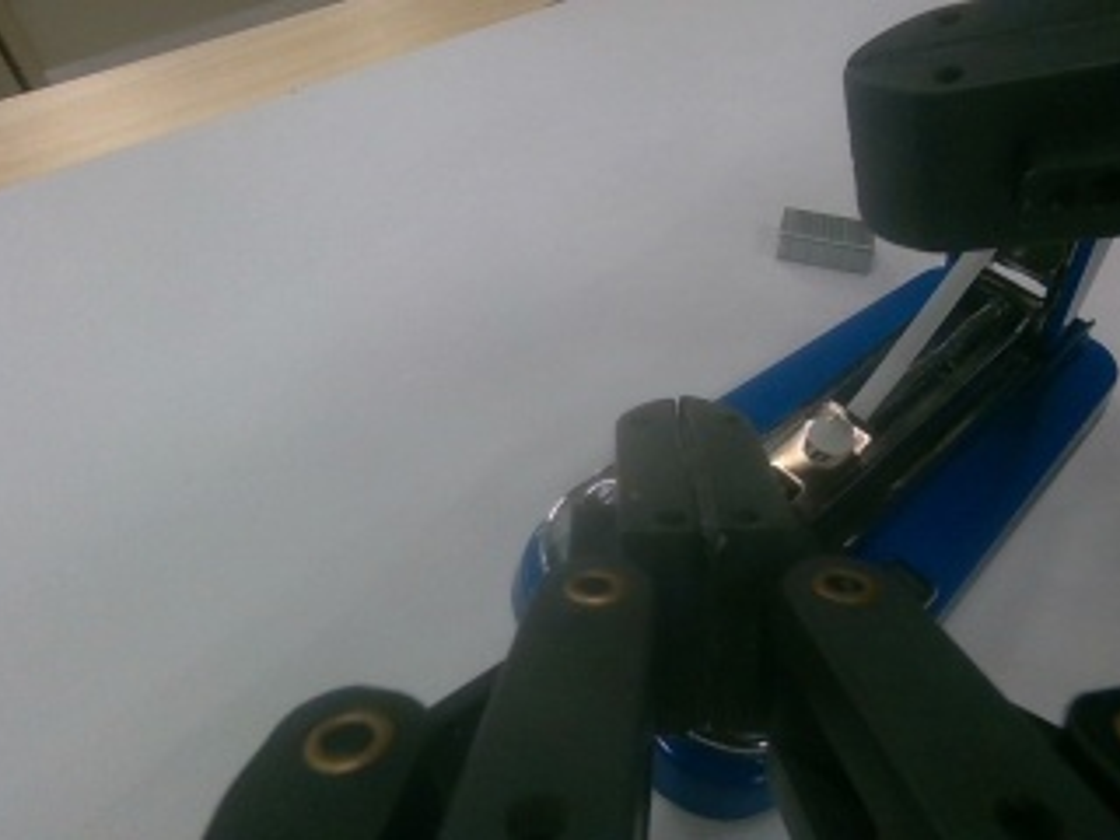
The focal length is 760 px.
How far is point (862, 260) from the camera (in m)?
0.194
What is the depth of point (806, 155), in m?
0.231
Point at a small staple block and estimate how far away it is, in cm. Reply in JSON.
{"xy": [827, 239], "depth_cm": 19.4}
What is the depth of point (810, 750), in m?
0.066
